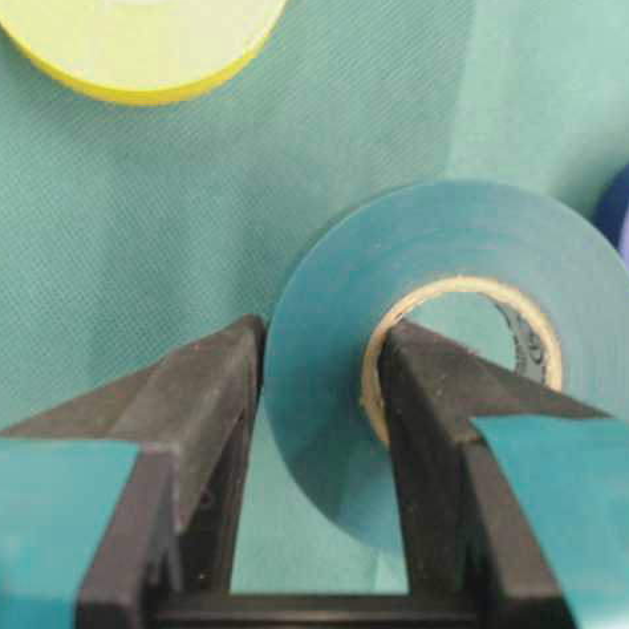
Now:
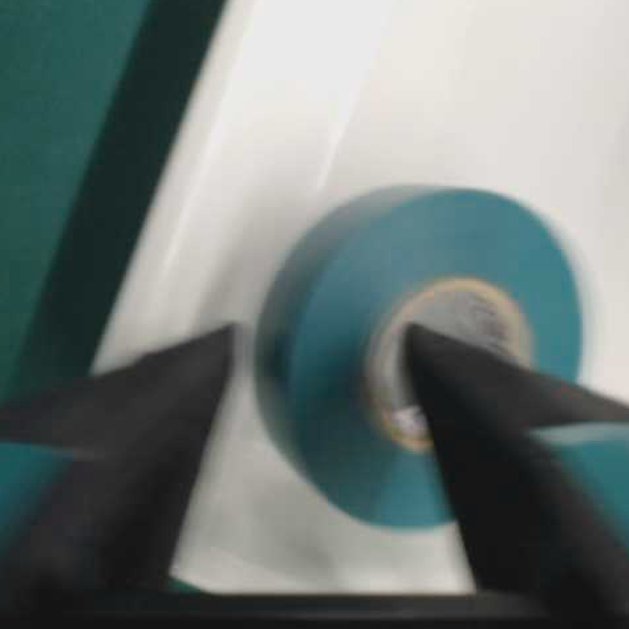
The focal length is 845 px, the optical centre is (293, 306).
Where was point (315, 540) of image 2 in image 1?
out of view
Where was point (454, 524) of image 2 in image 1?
on the gripper
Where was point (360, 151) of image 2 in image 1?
out of view
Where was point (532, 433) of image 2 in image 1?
on the gripper
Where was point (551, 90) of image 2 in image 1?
out of view
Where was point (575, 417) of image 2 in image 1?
on the gripper
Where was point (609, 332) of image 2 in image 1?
out of view
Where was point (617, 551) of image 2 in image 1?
on the gripper
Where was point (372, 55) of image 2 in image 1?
out of view
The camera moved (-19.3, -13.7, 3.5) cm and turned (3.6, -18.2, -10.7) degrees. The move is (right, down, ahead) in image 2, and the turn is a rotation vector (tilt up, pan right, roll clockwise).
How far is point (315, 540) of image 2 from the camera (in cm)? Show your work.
In image 1: out of view, so can't triangulate
Estimated depth ≈ 19.4 cm
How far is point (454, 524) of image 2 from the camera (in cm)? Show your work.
In image 1: it moves with the camera, so can't triangulate
Estimated depth ≈ 13.0 cm
